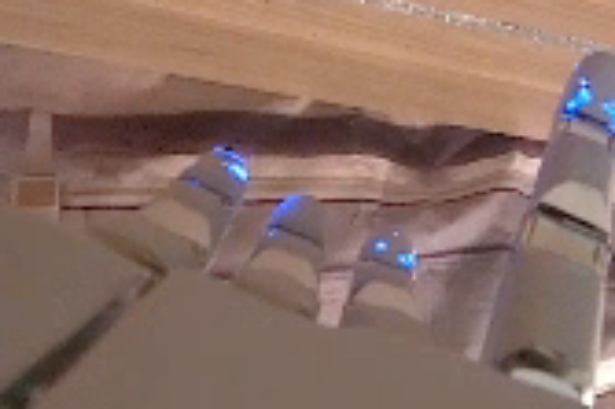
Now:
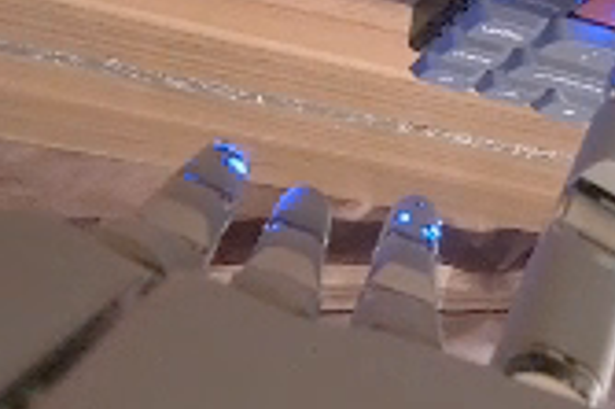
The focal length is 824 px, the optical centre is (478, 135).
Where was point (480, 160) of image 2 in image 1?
[413, 31]
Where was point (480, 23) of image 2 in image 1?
out of view
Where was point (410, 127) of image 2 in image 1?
out of view
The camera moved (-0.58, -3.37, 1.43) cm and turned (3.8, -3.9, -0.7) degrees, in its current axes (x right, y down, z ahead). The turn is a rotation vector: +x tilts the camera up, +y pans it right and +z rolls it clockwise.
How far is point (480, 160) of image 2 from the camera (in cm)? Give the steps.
In image 1: (413, 31)
Lens distortion: small, but non-square pixels can throw off triangulation
Depth ≈ 43.4 cm
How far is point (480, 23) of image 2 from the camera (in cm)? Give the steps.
In image 1: out of view, so can't triangulate
Depth ≈ 18.7 cm
